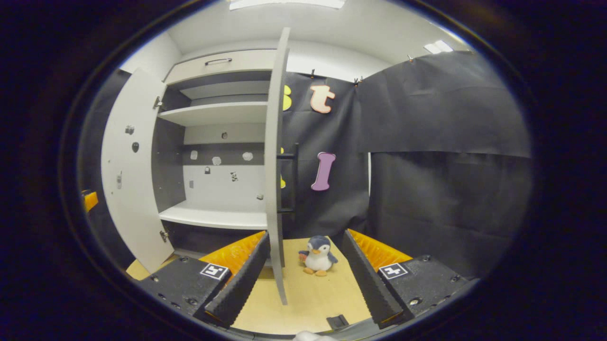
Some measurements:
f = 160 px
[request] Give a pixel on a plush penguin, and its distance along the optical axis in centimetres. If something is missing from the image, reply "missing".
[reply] <317, 255>, 59.5 centimetres
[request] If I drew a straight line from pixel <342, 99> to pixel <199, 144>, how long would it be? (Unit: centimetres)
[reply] 103.4
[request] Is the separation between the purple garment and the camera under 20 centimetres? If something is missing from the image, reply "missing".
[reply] missing
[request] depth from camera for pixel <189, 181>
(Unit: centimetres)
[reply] 62.8
